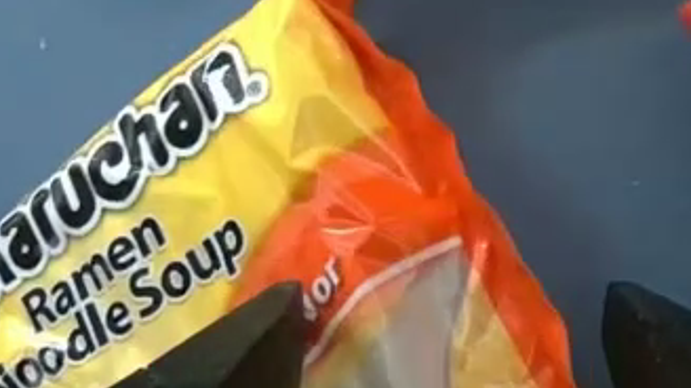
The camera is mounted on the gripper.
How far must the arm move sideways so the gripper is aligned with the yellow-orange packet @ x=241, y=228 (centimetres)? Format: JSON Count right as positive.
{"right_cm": -3.4}

